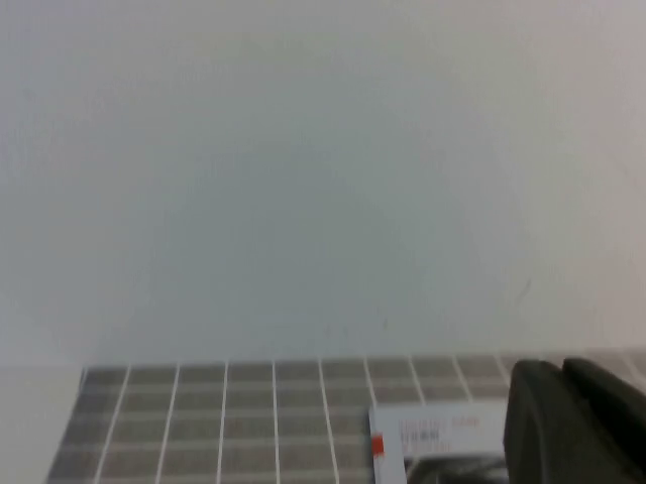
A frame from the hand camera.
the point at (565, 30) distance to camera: 50.4cm
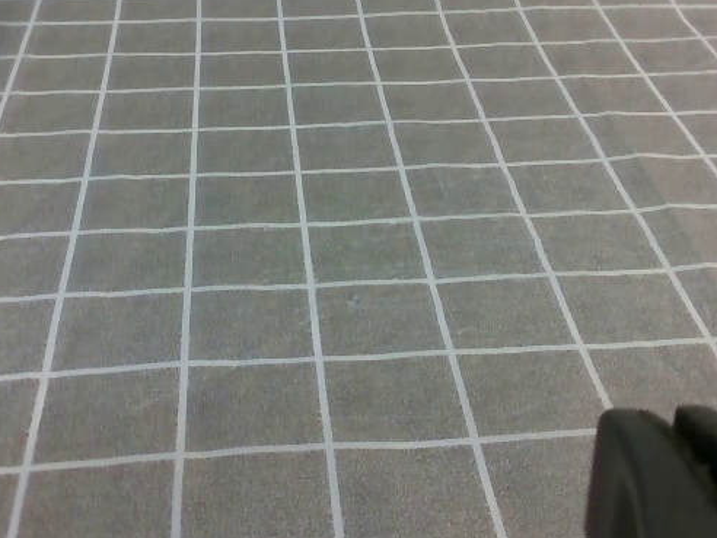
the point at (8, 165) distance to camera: 41.8cm
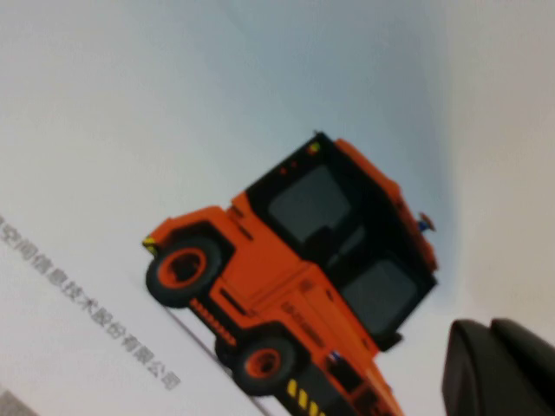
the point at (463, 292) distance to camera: 13.8cm
